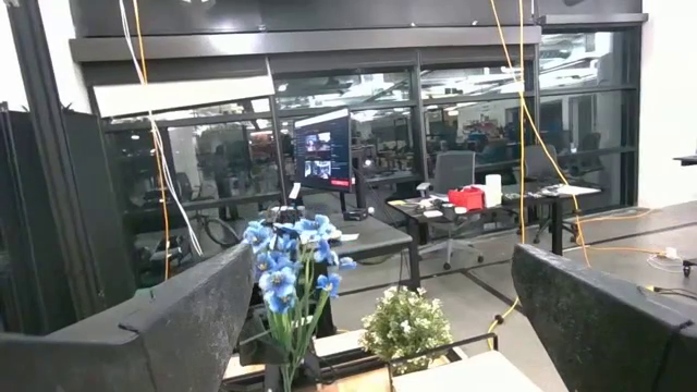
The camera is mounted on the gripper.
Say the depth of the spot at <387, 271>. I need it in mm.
3566 mm
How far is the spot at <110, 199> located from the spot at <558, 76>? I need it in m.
5.102 m
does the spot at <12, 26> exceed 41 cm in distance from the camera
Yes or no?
yes
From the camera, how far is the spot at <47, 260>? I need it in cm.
233.0 cm
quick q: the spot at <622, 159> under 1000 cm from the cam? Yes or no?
yes
